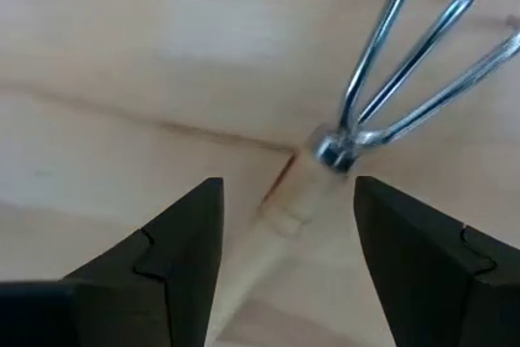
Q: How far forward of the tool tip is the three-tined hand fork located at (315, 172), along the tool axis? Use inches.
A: 0.7 in
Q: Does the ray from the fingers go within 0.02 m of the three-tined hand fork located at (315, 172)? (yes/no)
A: yes
